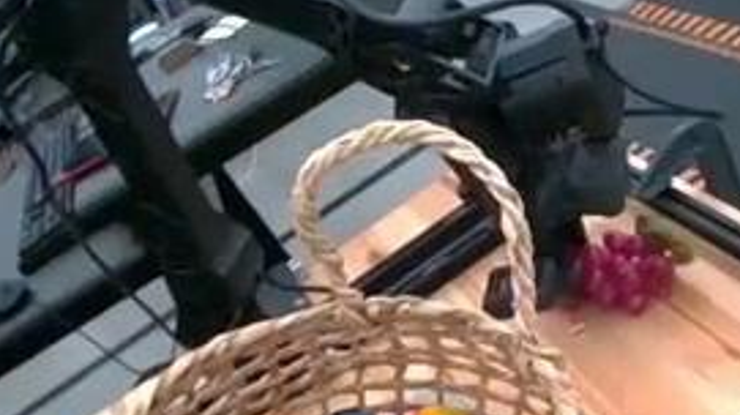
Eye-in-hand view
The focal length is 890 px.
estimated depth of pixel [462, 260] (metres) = 0.849
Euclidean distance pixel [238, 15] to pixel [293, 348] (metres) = 0.218
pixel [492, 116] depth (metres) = 0.575
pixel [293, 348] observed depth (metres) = 0.526
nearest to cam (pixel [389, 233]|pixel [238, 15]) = pixel [238, 15]
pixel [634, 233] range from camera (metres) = 0.705
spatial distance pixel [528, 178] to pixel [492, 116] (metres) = 0.055
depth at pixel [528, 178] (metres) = 0.602
